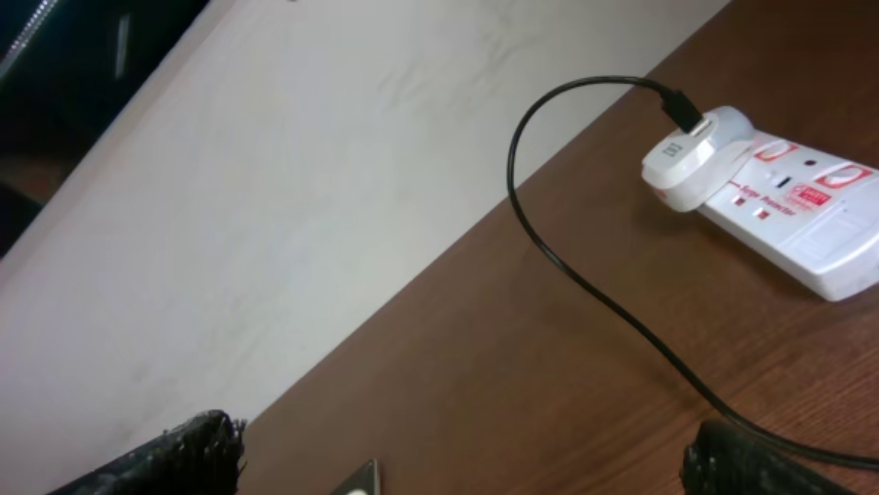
> how far is the white adapter at x=835, y=218 in front of gripper along the direction its pointing
Round it. Spell it out.
Sixteen centimetres
> Gripper needs to go left or right to reach the white adapter at x=835, y=218?
Right
